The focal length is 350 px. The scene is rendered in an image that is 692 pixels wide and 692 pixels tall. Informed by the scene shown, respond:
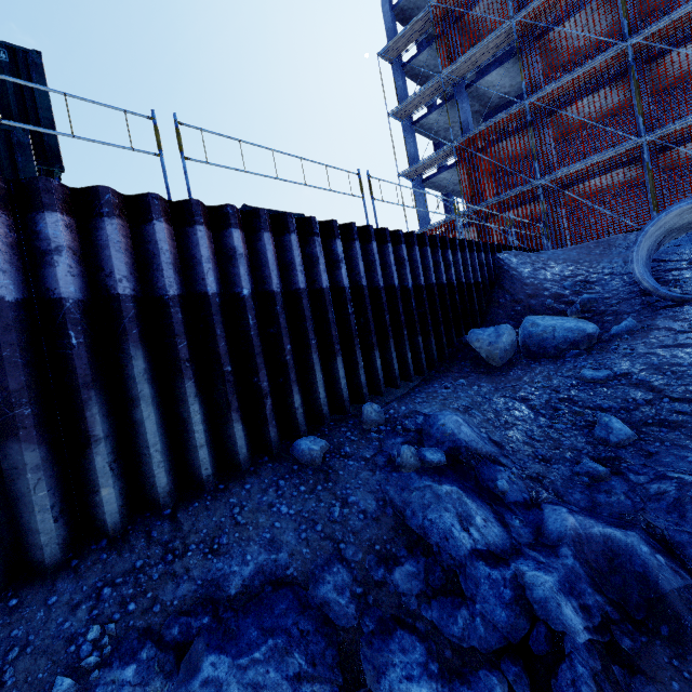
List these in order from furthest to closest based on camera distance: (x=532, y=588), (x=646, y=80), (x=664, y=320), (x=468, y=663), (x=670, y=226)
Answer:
(x=646, y=80)
(x=670, y=226)
(x=664, y=320)
(x=532, y=588)
(x=468, y=663)

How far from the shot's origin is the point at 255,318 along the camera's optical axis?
16.3 ft

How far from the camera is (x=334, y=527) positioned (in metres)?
3.87

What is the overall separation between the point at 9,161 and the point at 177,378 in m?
5.64

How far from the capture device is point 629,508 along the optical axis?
3.89 meters

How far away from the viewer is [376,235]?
23.8 ft

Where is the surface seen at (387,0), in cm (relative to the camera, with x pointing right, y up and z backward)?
(287, 2379, -2383)

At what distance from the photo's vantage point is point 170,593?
3.15 meters

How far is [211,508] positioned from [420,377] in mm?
4944

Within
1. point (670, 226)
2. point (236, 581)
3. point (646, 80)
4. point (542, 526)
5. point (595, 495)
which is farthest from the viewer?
point (646, 80)

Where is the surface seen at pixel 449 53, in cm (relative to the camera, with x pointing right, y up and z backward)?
(625, 1770, -2094)

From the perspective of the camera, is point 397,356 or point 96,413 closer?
point 96,413

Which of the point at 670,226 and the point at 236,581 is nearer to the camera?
the point at 236,581

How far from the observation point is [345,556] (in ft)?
11.8

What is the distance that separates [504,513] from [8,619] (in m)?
4.86

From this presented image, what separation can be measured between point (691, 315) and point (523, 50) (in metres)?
17.4

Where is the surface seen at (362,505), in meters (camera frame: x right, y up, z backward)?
(0.20, -1.89, -4.10)

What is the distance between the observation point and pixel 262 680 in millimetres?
2660

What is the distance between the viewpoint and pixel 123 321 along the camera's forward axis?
3836 millimetres

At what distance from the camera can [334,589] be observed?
10.8 feet

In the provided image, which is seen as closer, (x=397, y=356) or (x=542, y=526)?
(x=542, y=526)

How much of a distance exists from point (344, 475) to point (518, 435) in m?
2.78

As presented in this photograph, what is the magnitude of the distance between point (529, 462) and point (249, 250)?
16.5 feet
